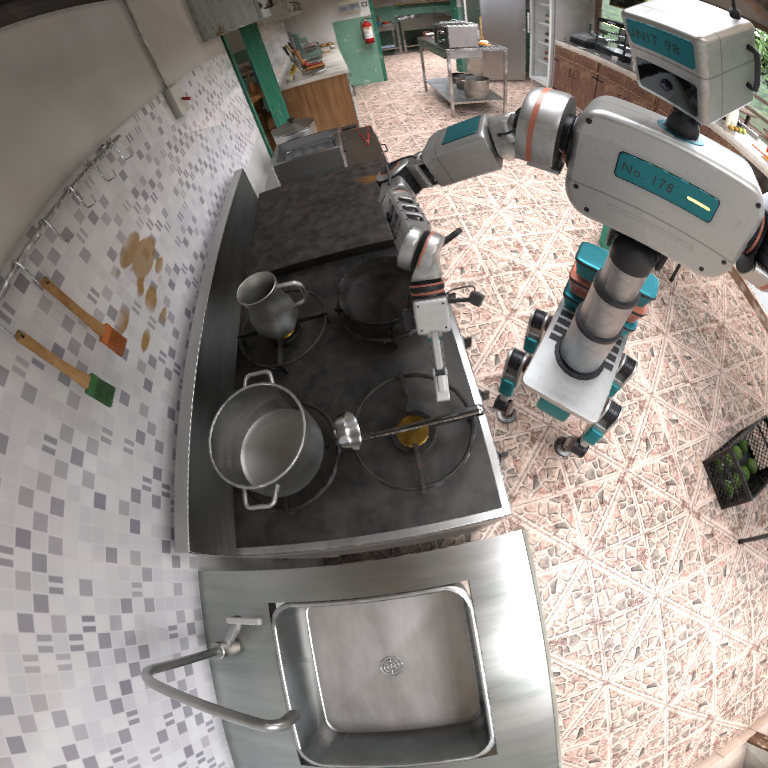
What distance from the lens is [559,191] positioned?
7.694ft

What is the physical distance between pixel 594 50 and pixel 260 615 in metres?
5.63

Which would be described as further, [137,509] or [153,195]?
[153,195]

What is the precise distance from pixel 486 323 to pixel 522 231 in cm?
87.8

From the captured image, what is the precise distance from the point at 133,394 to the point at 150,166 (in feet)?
2.07

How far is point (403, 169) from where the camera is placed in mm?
728

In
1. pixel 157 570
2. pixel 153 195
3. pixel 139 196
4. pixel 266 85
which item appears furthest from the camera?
pixel 266 85

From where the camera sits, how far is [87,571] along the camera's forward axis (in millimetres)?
358

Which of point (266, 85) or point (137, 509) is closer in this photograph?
point (137, 509)

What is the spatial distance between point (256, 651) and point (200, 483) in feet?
1.24

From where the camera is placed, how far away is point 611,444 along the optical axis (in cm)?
146.5

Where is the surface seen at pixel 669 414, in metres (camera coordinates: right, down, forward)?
(1.530, 0.163, 1.456)

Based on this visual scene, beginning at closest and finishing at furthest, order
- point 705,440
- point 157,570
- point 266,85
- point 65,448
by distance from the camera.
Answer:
1. point 65,448
2. point 157,570
3. point 705,440
4. point 266,85

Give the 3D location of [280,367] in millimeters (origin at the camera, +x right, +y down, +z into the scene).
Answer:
(-260, -41, 860)

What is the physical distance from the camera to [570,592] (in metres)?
1.21

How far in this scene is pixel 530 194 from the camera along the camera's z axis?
7.743 ft

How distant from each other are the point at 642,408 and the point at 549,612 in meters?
1.12

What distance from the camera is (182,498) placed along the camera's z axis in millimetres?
596

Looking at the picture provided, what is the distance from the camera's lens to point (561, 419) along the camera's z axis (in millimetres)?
1154

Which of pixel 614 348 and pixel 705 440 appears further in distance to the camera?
pixel 705 440

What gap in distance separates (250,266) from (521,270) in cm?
163.9

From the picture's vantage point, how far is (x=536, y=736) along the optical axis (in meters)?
0.38

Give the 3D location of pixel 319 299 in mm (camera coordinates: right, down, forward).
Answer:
(-177, -232, 939)
